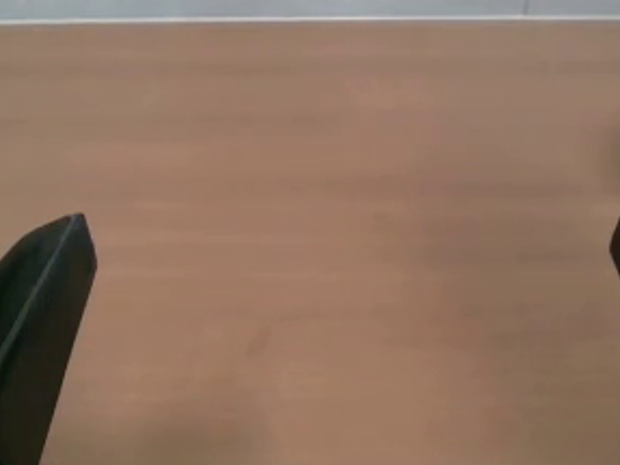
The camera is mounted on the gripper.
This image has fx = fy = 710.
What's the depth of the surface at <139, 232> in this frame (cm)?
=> 47.9 cm or so.
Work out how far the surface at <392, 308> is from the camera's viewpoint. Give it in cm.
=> Around 42.0 cm.
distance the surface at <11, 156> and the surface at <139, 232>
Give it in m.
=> They're about 0.157 m apart.
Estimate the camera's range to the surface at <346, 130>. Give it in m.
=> 0.584 m from the camera.
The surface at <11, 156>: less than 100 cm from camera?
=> yes
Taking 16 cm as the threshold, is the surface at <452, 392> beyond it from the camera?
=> yes
